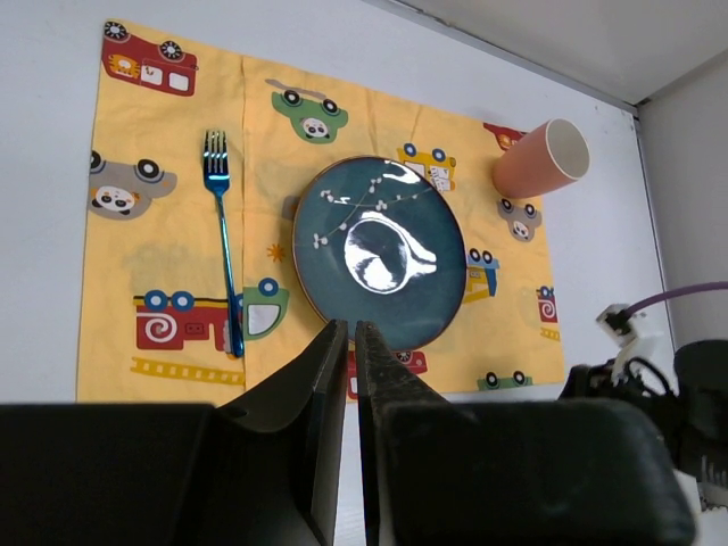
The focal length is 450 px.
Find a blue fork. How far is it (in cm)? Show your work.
Pixel: (216, 147)
Endpoints: (212, 130), (231, 351)
Span in the image = sqrt((231 - 212)^2 + (351 - 130)^2) = 222 px
Actual span ≈ 21.4 cm
Distance = focal length * actual span / span in the image = 450 * 21.4 / 222 = 43.4 cm
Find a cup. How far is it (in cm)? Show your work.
Pixel: (549, 158)
Endpoints: (525, 135), (553, 191)
Span in the image = sqrt((553 - 525)^2 + (191 - 135)^2) = 63 px
Actual span ≈ 7.9 cm
Distance = focal length * actual span / span in the image = 450 * 7.9 / 63 = 56.4 cm
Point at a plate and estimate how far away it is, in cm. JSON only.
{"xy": [378, 238], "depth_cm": 49.3}
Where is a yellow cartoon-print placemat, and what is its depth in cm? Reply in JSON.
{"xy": [155, 344], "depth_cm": 37.2}
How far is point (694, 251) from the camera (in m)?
0.782
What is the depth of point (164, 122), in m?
0.413
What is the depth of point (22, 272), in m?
0.338
